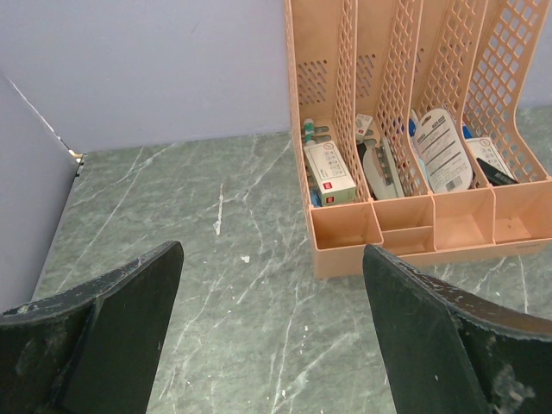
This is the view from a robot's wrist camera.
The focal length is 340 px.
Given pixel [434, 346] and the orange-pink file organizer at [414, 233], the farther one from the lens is the orange-pink file organizer at [414, 233].
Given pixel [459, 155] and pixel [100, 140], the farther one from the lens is pixel [100, 140].
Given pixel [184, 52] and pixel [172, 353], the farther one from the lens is pixel [184, 52].
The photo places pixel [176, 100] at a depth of sixty centimetres.
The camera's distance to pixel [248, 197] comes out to fifty-eight centimetres.
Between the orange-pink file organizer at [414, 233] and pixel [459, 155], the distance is fifteen centimetres.
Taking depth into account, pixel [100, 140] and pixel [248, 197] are thirty-three centimetres apart.
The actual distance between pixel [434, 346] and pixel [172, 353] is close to forty-two centimetres.
